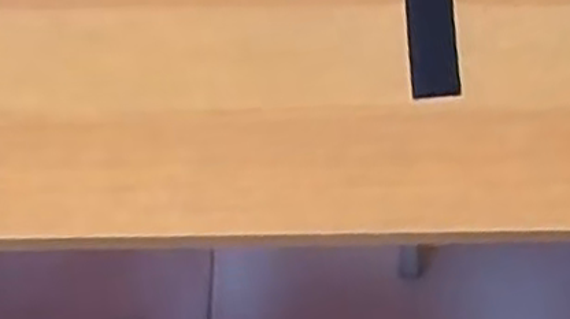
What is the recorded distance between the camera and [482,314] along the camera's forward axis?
2.648 ft

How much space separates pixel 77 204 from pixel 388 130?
12.0 centimetres

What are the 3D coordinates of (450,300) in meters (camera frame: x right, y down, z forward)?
(0.151, 0.129, 0.812)

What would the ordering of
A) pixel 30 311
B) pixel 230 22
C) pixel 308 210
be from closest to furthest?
1. pixel 308 210
2. pixel 230 22
3. pixel 30 311

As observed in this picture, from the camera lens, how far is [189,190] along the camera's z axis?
13.92 inches

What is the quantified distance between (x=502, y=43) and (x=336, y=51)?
6.7cm

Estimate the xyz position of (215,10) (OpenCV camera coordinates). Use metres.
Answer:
(-0.027, -0.060, 0.381)

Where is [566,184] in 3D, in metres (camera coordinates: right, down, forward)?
(0.106, 0.009, 0.330)

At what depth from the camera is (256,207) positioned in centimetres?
34.8

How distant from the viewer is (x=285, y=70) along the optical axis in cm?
36.7

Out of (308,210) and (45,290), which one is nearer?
(308,210)

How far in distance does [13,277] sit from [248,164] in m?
0.508

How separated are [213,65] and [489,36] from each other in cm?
11.1

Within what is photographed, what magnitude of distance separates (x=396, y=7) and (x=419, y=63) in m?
0.027

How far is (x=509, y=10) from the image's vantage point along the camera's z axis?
36.3cm

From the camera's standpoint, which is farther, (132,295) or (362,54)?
(132,295)

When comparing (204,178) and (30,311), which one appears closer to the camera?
(204,178)

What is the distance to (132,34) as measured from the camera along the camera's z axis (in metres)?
0.379

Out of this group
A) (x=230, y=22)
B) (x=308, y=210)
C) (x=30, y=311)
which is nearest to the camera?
(x=308, y=210)

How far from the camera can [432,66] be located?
0.358 m

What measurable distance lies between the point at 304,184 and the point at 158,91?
0.071 metres

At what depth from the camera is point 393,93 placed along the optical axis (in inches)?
14.01

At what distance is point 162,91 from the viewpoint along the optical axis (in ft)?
1.214
